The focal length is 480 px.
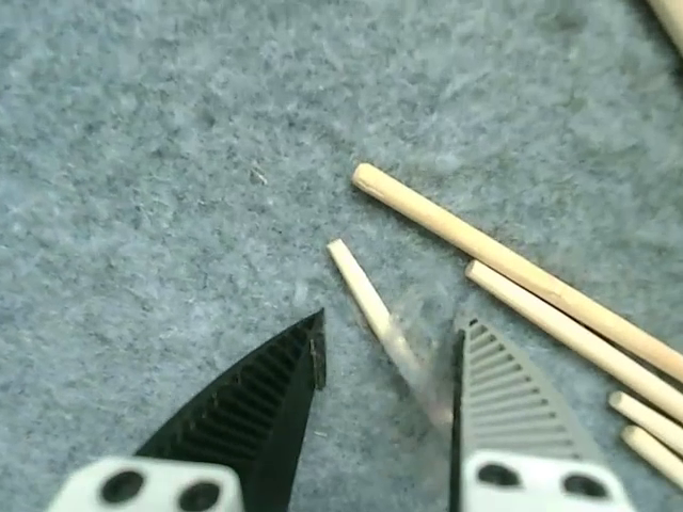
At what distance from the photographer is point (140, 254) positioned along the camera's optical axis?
12.0cm

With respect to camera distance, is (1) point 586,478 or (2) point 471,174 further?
(2) point 471,174

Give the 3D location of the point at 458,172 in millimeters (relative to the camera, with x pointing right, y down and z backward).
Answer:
(27, -19, -109)

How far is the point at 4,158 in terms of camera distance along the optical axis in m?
0.114

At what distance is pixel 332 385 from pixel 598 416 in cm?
7.0

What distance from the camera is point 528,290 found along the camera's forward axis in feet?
0.381

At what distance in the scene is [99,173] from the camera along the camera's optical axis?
11.4 cm

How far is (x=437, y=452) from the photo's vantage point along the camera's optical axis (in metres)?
0.134

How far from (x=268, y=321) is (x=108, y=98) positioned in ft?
0.209

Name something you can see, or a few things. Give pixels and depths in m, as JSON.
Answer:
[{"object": "single chopstick", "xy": [363, 293], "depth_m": 0.117}]

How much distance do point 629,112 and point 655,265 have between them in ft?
0.120

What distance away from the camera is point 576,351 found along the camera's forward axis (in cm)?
12.0

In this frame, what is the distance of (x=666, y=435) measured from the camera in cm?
12.4

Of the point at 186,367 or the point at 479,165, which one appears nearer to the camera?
the point at 479,165

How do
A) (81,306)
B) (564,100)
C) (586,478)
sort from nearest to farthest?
(586,478) → (564,100) → (81,306)

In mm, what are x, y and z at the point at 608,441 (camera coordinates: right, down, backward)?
(72, 49, -130)

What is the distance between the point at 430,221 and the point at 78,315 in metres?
0.094

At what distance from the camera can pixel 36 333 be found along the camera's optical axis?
0.129 m
